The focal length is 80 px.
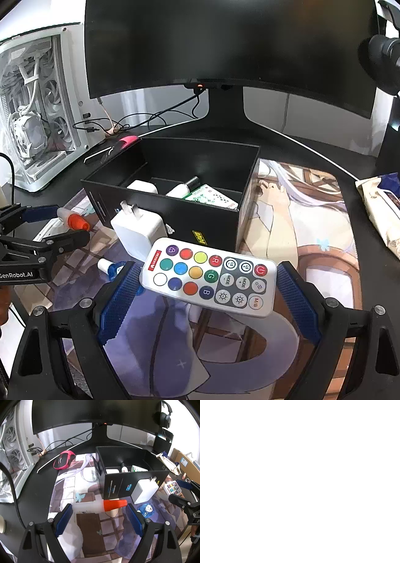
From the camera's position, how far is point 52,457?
318 mm

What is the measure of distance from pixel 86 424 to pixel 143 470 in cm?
41.4

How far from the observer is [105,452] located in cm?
20.3

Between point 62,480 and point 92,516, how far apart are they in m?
0.138

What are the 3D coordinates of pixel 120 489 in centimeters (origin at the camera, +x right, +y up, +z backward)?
(4.1, -1.1, -14.2)

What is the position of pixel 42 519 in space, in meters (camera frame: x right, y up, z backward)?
(-0.126, -0.080, -0.122)

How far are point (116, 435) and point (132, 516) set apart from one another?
1.678 feet

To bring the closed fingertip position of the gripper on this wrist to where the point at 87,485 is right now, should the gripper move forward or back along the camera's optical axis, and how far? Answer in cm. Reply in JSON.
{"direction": "forward", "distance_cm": 6.0}

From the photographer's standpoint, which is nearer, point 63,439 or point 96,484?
point 96,484

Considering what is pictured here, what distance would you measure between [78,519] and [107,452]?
18.1 cm

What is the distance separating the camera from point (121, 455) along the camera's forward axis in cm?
21.6

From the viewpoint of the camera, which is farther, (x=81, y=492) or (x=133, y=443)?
(x=133, y=443)

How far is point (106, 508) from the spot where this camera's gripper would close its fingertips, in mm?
26

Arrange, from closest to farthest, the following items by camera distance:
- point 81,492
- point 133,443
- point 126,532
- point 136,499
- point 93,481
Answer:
point 126,532 < point 136,499 < point 81,492 < point 93,481 < point 133,443

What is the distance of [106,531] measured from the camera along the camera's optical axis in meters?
0.117

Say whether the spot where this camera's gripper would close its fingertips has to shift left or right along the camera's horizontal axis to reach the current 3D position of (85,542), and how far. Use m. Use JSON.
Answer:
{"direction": "left", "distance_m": 0.025}

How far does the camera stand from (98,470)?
0.525 feet

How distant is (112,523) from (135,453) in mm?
210

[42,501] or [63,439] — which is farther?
[63,439]

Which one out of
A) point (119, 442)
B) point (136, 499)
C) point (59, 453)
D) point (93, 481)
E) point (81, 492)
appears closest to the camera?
point (136, 499)

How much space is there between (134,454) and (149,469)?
7.0 cm

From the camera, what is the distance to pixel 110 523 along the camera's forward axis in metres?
0.128

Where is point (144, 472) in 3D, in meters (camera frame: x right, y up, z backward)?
(0.080, 0.019, -0.120)

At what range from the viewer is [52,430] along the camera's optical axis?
34.4 cm

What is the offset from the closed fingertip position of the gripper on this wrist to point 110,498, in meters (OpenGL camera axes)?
(0.023, 0.002, -0.031)

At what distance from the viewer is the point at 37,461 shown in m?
0.282

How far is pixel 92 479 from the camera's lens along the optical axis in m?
0.208
